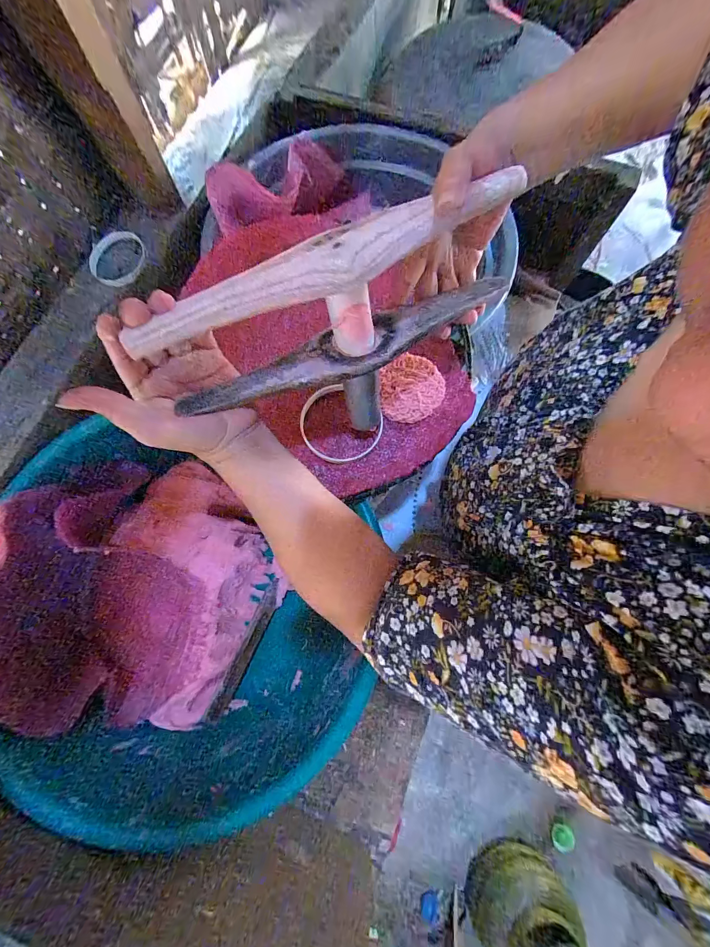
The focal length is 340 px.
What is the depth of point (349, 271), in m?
0.23
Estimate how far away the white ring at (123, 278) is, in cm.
53.0
